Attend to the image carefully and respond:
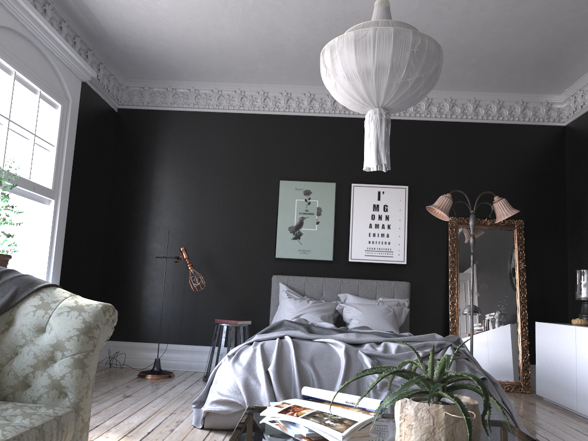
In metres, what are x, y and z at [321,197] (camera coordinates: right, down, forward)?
(0.37, -0.44, 6.85)

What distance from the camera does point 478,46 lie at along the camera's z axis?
5695 millimetres

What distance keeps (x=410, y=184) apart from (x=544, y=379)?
2.87 m

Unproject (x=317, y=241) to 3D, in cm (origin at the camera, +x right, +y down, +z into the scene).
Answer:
(32, 14, 677)

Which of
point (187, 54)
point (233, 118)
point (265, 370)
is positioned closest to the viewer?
point (265, 370)

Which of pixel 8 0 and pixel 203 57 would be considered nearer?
pixel 8 0

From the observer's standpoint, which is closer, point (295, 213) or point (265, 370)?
point (265, 370)

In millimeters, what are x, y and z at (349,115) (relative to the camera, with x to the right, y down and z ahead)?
(770, -1589, 7000)

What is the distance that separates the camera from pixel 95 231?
6620mm

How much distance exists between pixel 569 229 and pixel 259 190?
4133mm

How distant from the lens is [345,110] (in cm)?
700

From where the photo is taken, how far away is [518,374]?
634 cm

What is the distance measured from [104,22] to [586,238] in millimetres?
6195

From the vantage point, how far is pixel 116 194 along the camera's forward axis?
6.99 meters

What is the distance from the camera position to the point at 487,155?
6904mm

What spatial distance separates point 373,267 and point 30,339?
4.76 metres

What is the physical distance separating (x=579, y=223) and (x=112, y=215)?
6.11 metres

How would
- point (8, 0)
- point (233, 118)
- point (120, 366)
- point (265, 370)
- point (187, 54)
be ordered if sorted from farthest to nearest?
point (233, 118)
point (120, 366)
point (187, 54)
point (8, 0)
point (265, 370)

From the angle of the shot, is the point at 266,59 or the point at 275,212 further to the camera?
the point at 275,212

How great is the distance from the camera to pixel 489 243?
670 cm

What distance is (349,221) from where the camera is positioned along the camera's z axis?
22.3 ft

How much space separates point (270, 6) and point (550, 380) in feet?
16.4

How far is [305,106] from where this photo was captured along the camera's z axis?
701cm
